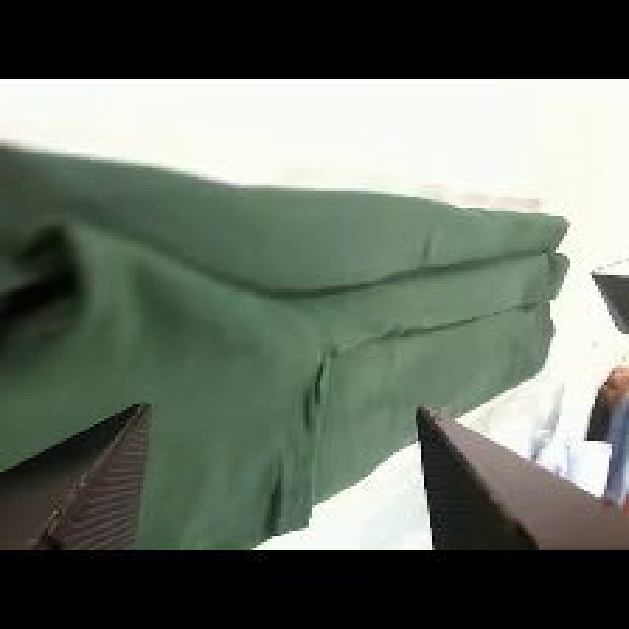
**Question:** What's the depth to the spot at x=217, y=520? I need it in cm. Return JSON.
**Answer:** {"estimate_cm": 31.9}

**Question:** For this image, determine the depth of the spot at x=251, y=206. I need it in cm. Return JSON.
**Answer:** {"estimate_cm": 28.5}

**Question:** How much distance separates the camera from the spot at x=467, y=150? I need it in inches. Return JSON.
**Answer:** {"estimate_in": 17.7}

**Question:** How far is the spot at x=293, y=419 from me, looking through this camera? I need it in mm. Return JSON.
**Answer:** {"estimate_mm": 354}

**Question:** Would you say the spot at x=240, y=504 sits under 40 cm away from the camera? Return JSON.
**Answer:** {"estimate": true}

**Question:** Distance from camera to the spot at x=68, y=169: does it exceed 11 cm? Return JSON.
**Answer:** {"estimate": true}

